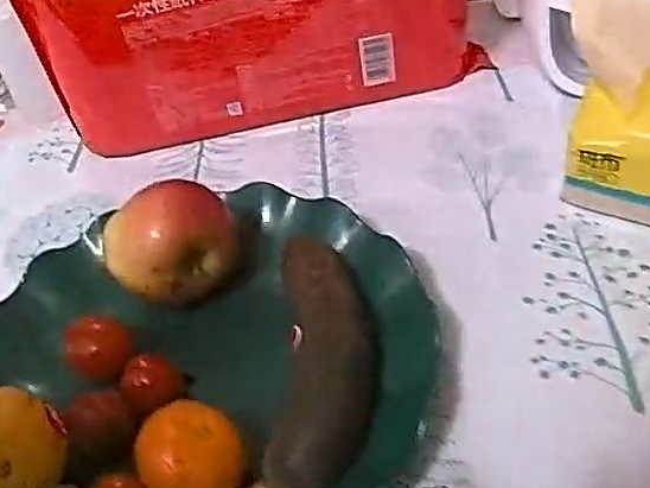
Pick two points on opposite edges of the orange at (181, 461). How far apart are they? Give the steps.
Actual span ≈ 4.4 cm
Edges: (141, 481), (238, 433)
Span in pixels = √((238 - 141)² + (481 - 433)²) = 108 px
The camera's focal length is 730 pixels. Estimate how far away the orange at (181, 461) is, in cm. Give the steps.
Depth = focal length · actual span / span in pixels = 730 · 4.4 / 108 = 29.7 cm
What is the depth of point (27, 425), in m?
0.295
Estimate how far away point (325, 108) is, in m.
0.487
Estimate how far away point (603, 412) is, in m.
0.294
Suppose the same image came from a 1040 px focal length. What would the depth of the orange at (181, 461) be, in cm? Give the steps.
Depth = focal length · actual span / span in pixels = 1040 · 4.4 / 108 = 42.4 cm
